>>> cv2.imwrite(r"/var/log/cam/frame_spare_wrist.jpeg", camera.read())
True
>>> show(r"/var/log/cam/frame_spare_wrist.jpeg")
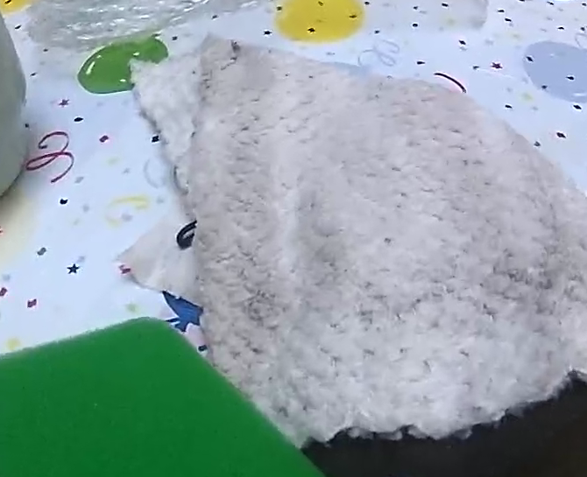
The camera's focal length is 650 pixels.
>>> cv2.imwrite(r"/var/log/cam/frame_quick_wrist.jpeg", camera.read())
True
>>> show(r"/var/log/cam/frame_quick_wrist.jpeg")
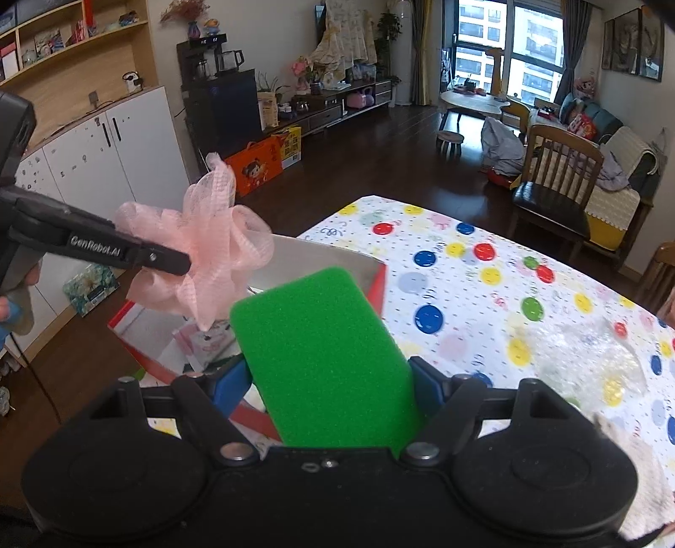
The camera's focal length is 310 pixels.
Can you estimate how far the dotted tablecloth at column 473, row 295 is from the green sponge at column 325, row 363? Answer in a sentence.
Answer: The segment joining the green sponge at column 325, row 363 and the dotted tablecloth at column 473, row 295 has a length of 39.9 cm.
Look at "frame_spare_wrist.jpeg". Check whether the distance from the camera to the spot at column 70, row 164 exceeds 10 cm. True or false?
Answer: True.
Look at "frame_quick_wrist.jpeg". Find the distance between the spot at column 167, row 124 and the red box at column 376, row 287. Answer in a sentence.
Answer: The spot at column 167, row 124 and the red box at column 376, row 287 are 185.7 cm apart.
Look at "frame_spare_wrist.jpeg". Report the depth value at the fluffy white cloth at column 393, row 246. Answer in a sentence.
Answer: Seen from the camera, the fluffy white cloth at column 393, row 246 lies at a depth of 18.4 cm.
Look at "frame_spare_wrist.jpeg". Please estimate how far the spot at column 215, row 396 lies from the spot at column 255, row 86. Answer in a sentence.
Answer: The distance separating the spot at column 215, row 396 and the spot at column 255, row 86 is roughly 13.6 cm.
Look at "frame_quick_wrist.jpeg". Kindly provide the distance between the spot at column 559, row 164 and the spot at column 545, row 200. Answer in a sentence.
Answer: The direct distance between the spot at column 559, row 164 and the spot at column 545, row 200 works out to 28.2 cm.
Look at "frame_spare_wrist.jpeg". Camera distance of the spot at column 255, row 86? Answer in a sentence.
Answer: Seen from the camera, the spot at column 255, row 86 lies at a depth of 24.3 cm.
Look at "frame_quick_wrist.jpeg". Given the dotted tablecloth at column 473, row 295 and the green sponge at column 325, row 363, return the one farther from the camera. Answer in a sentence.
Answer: As for the dotted tablecloth at column 473, row 295 and the green sponge at column 325, row 363, the farther away is the dotted tablecloth.
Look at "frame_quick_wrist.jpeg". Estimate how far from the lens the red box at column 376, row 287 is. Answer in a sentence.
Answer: The red box at column 376, row 287 lies at roughly 33.9 cm from the camera.
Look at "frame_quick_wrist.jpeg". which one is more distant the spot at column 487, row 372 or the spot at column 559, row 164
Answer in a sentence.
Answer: Between the spot at column 487, row 372 and the spot at column 559, row 164, the one lying at greater depth is the spot at column 559, row 164.
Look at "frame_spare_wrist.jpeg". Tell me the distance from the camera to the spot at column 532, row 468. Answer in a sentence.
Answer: The spot at column 532, row 468 has a depth from the camera of 13.8 cm.
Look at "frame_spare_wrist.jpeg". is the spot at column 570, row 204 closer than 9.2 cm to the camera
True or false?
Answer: False.
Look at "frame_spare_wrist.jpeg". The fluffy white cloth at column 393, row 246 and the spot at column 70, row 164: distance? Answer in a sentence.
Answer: The straight-line distance between the fluffy white cloth at column 393, row 246 and the spot at column 70, row 164 is 14.0 cm.
